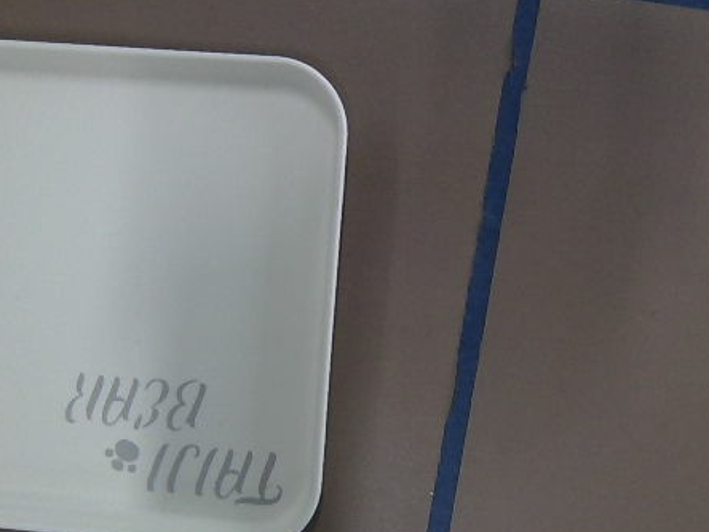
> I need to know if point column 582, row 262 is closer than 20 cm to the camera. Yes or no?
no
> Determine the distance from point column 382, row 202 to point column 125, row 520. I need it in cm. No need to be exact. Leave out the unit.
19
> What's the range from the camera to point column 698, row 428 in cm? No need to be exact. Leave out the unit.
33
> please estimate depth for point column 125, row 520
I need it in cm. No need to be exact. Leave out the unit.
35
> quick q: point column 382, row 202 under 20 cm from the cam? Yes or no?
no
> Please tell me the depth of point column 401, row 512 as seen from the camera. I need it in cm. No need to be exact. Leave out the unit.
34
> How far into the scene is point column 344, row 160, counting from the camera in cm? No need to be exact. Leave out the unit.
33
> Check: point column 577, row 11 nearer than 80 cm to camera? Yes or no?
yes
